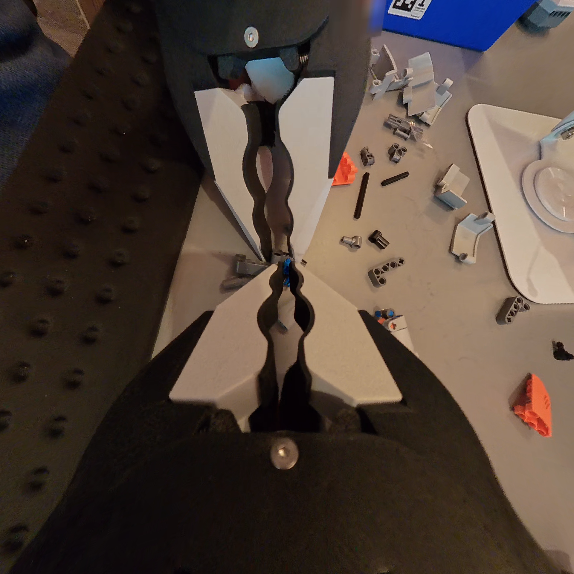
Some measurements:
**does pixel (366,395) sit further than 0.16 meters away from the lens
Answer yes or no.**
No.

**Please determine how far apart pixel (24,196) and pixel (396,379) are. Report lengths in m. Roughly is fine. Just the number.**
0.21

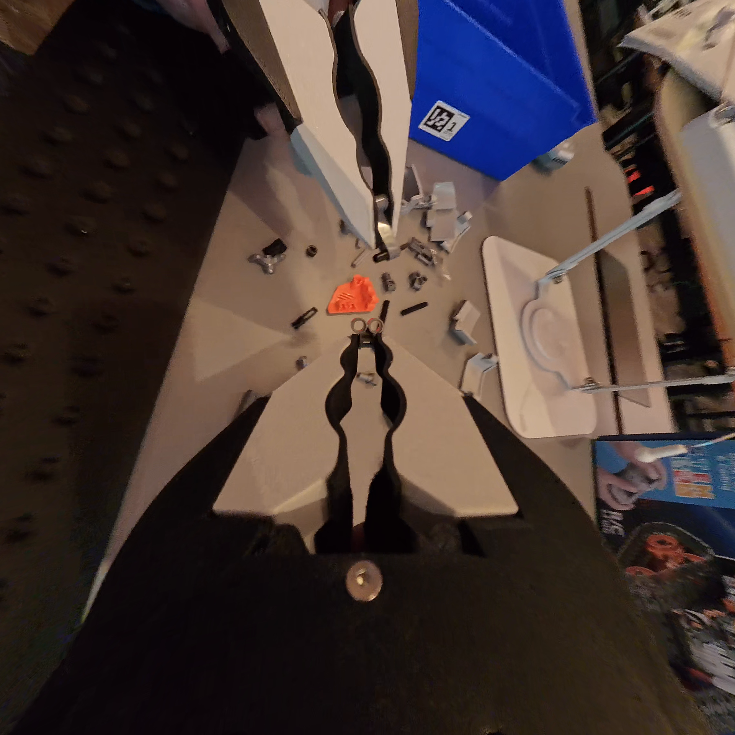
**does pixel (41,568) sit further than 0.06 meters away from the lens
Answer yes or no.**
Yes.

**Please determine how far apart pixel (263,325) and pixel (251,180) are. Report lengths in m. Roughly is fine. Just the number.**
0.11

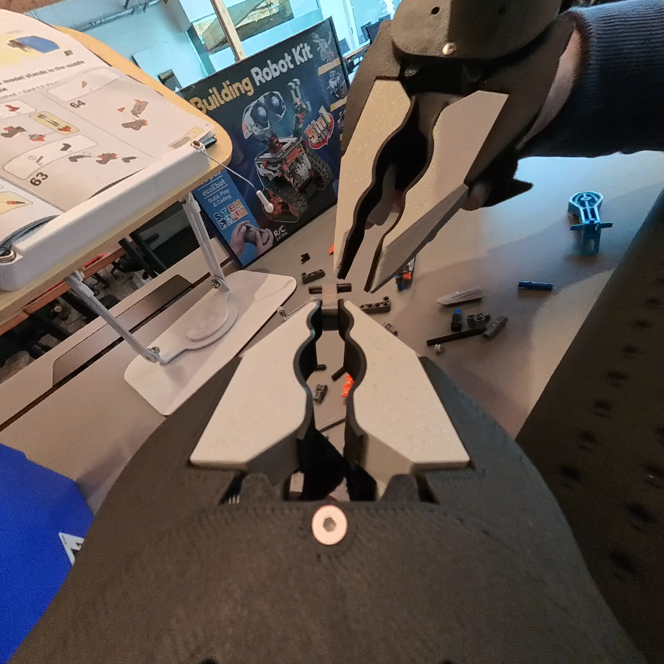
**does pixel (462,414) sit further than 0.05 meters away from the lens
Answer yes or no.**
Yes.

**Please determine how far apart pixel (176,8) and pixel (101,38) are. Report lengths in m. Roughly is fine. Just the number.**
1.36

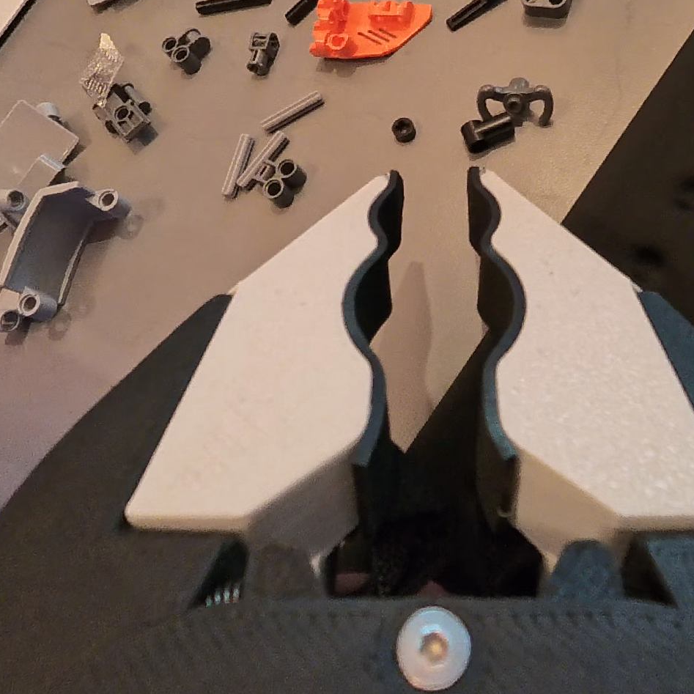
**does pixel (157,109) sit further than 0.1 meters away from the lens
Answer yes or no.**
Yes.

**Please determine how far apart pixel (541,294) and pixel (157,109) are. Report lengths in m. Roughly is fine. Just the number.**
0.19

